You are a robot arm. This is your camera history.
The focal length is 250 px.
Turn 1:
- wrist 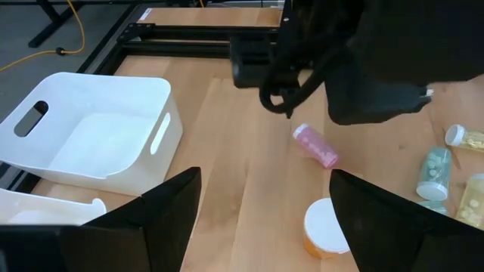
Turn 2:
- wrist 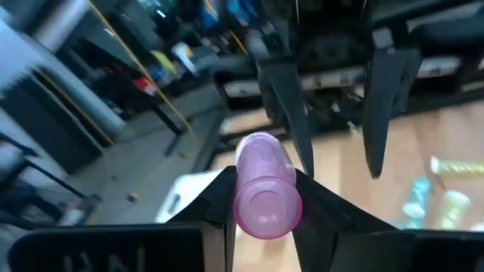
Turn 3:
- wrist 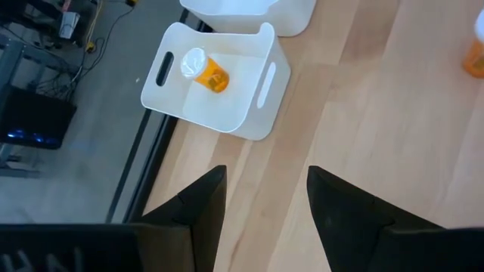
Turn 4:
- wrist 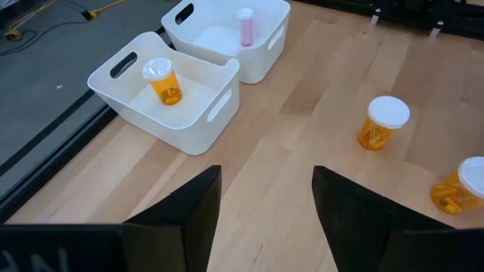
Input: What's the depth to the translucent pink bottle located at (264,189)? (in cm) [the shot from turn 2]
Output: 7.9
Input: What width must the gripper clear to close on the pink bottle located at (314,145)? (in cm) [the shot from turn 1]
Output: 2.4
